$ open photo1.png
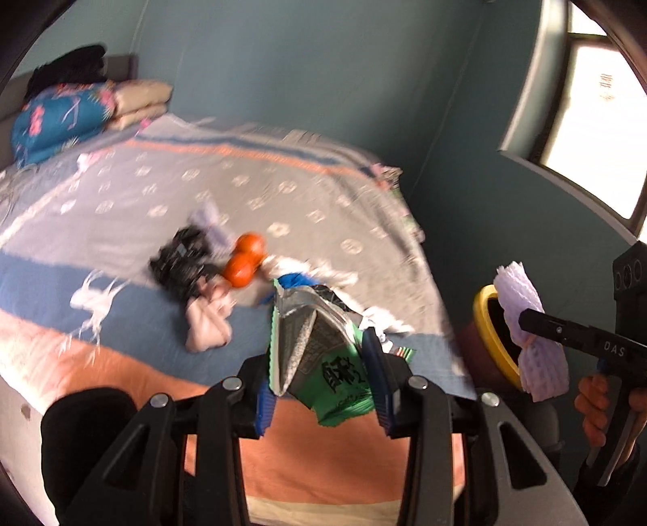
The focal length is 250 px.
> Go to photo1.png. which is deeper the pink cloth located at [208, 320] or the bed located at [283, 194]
The bed.
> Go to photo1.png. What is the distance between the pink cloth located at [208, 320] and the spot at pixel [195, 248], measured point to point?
6.3 inches.
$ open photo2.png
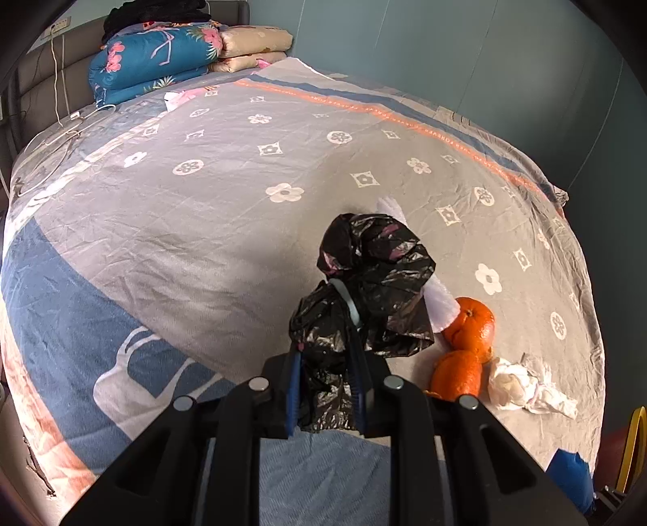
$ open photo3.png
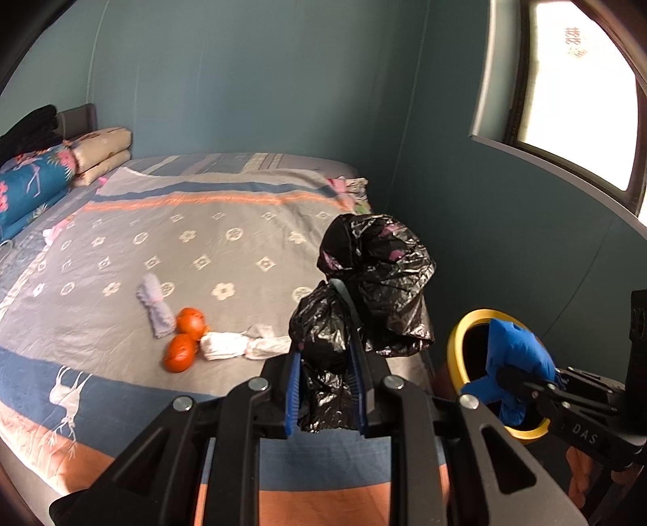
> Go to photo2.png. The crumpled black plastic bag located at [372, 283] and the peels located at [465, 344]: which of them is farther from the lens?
The peels.
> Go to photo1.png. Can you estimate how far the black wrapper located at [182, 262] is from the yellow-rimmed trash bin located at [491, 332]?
19.1 inches.
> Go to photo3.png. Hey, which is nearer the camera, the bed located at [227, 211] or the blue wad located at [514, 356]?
The blue wad.
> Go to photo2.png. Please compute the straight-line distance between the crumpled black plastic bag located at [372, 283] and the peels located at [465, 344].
5.4 inches.
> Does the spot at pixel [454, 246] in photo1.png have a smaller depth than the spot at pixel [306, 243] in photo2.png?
No.
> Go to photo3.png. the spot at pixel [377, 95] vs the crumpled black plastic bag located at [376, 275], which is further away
The spot at pixel [377, 95].
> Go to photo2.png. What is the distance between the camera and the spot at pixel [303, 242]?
10.0 inches.
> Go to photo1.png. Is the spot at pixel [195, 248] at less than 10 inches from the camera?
No.
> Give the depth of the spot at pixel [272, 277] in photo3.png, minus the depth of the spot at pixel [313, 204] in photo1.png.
-4.3 inches.
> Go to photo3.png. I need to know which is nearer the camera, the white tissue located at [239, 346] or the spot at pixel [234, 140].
The white tissue located at [239, 346].
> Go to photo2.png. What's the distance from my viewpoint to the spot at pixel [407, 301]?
4.4 inches.
